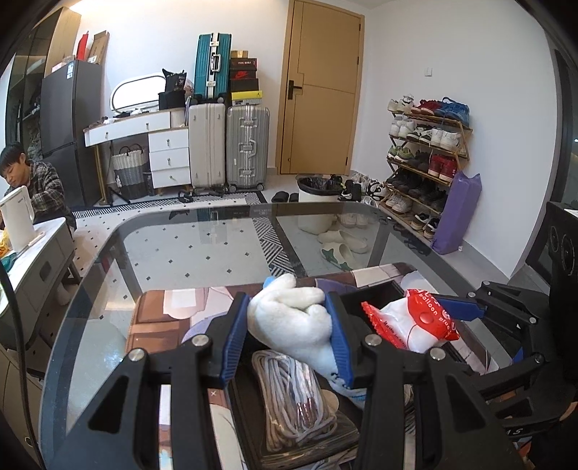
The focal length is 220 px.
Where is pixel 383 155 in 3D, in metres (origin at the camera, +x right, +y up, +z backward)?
(0.987, 0.881, -2.038)

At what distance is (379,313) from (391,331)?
0.050 ft

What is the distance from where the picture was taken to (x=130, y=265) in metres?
0.31

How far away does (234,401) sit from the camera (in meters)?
0.10

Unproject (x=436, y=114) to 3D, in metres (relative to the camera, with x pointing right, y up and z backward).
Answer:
(0.994, 0.848, -1.061)

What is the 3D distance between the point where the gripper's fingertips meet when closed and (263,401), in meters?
0.10

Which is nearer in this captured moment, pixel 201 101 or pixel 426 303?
pixel 426 303

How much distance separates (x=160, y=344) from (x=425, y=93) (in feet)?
7.17

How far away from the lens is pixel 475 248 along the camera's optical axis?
1174 millimetres

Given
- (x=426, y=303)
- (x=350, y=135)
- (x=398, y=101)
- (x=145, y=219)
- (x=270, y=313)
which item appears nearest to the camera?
(x=270, y=313)

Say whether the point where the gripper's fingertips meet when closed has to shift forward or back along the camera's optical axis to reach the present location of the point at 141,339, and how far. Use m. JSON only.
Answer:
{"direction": "forward", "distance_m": 0.064}

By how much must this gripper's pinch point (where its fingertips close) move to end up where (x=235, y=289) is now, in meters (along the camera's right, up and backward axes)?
(-0.070, -0.031, -0.156)

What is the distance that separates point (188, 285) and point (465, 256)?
172.4 centimetres

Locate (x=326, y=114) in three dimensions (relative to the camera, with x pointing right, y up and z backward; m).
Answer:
(0.433, 1.406, -2.177)

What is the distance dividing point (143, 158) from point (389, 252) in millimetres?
1950

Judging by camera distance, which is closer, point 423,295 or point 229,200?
point 423,295

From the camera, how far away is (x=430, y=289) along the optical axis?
30.8 cm

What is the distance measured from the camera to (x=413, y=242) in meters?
0.46

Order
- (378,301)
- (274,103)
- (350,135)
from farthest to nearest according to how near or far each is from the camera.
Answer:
(350,135)
(274,103)
(378,301)

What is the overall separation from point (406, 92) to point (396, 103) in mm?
376

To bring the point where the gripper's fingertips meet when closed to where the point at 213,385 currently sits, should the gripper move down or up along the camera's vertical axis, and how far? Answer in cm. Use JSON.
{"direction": "down", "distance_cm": 1.7}

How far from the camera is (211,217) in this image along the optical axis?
1.586 ft

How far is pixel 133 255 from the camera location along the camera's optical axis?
335 millimetres

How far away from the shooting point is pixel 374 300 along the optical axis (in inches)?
8.30

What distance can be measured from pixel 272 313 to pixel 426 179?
1.83 meters

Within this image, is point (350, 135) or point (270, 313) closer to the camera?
point (270, 313)

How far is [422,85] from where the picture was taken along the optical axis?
1.30 m
